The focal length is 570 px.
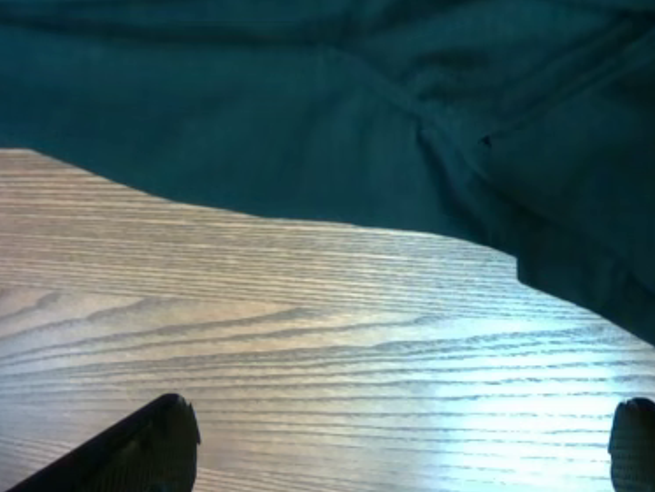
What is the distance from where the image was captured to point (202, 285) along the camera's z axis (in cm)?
35.2

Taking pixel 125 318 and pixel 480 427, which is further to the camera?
pixel 125 318

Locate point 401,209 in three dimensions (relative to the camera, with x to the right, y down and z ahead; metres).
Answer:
(0.037, -0.018, 0.280)

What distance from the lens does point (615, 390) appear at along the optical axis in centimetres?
26.7

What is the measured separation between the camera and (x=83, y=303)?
15.63 inches

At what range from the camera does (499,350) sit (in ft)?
0.940

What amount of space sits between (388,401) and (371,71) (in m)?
0.180

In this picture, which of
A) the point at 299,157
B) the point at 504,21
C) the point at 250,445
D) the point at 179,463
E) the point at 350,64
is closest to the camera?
the point at 179,463

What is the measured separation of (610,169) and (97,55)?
0.268 meters

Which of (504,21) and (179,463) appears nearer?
(179,463)

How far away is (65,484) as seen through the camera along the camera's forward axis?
0.068m

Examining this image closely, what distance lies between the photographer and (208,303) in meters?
0.355

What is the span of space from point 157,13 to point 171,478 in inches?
10.38

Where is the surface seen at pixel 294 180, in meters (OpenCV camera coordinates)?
(-0.016, -0.034, 0.292)

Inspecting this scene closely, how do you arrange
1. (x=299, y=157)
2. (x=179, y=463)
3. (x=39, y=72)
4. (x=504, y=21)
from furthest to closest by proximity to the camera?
(x=39, y=72) → (x=299, y=157) → (x=504, y=21) → (x=179, y=463)

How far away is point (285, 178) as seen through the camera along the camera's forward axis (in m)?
0.294

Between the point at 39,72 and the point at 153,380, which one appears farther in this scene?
the point at 153,380

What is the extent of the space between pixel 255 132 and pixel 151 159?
0.067 m

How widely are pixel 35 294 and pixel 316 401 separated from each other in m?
0.210

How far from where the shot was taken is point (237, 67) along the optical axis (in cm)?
28.4

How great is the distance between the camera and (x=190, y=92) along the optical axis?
0.299 meters

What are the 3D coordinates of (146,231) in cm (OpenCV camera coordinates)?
(-10.6, -0.9, 35.6)

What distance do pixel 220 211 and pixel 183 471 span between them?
24.3cm
